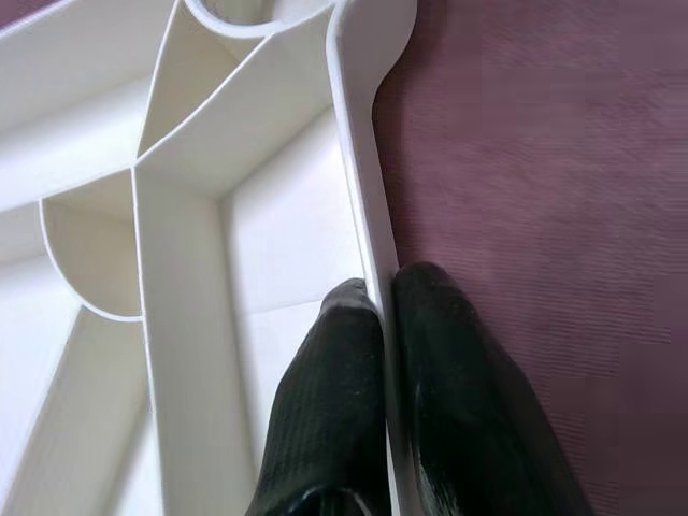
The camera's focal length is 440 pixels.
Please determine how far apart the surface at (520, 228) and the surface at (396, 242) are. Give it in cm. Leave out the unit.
3.0

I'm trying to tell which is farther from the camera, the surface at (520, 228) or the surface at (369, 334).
surface at (520, 228)

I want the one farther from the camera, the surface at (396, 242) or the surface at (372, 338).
surface at (396, 242)

